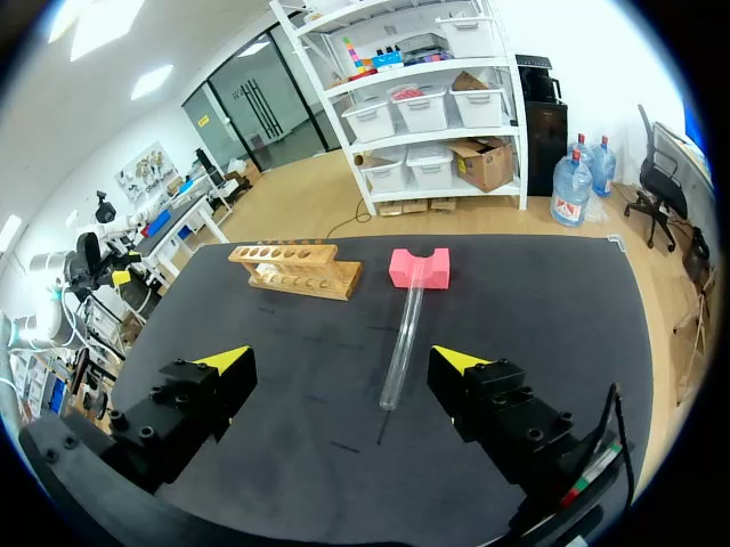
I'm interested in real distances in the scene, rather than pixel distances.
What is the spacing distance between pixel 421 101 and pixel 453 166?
23.21 inches

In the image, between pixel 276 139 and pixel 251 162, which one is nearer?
pixel 276 139

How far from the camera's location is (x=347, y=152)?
1.495m

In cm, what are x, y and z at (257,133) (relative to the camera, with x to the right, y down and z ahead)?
(-160.2, -230.0, 354.6)

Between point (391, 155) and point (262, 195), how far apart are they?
2.275m

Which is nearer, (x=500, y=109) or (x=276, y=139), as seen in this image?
(x=500, y=109)

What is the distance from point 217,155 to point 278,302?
522.1cm

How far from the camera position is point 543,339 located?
0.208m

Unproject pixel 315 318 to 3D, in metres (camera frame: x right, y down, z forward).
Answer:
(-0.052, 0.083, 0.366)

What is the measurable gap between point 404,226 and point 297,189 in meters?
1.716

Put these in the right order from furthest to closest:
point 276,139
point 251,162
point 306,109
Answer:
point 251,162, point 276,139, point 306,109

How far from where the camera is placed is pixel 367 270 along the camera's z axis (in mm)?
395

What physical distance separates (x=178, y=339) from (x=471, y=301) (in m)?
0.613

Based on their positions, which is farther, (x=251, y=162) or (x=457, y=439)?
(x=251, y=162)

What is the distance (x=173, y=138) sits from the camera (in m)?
3.492

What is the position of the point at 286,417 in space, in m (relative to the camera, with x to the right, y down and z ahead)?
(-0.081, 0.200, 0.263)

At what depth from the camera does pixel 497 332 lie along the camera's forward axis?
24.3 cm

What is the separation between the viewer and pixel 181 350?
0.426 metres

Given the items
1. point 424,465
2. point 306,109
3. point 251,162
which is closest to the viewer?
point 424,465

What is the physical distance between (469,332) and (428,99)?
1.264 metres

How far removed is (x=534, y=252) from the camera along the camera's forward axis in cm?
29.1

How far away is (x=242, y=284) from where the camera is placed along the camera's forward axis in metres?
0.505

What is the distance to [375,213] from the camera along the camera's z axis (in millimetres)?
1839
